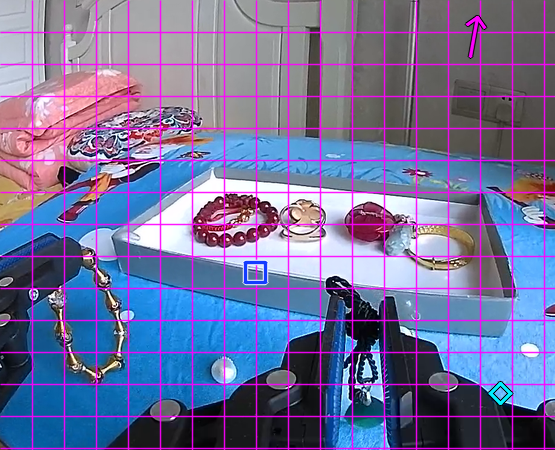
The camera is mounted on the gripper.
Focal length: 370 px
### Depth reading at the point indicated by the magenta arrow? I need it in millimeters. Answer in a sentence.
Along the camera's viewing axis, the point indicated by the magenta arrow is 672 mm out.

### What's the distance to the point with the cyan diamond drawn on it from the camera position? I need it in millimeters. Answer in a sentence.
The camera sees the point with the cyan diamond drawn on it at a depth of 159 mm.

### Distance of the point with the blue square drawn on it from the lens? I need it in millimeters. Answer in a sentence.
The camera is separated from the point with the blue square drawn on it by 232 mm.

